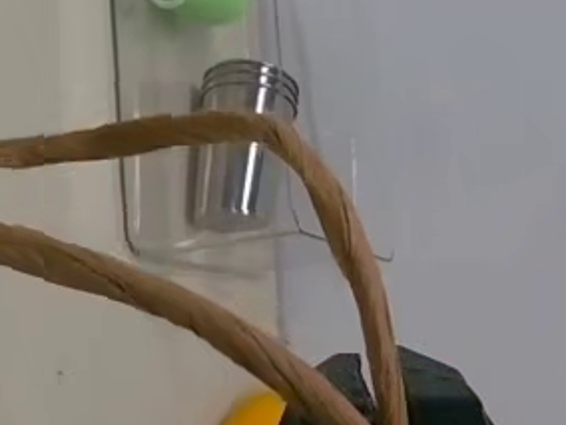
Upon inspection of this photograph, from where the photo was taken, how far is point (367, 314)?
0.074 metres

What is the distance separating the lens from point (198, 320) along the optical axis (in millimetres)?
68

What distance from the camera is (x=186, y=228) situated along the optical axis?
44.5 cm

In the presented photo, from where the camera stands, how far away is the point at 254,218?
18.62 inches

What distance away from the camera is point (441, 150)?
1.835 feet

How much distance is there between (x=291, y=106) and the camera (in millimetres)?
520

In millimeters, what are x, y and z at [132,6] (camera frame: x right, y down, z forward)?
(-81, -110, 443)

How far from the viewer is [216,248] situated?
49.3 centimetres

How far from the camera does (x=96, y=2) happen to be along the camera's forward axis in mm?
423

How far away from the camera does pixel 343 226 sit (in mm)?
75

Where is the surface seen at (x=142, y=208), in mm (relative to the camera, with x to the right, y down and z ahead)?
(-75, -1, 426)

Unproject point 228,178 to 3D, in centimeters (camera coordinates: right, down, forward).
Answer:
(-3.1, -1.8, 45.1)
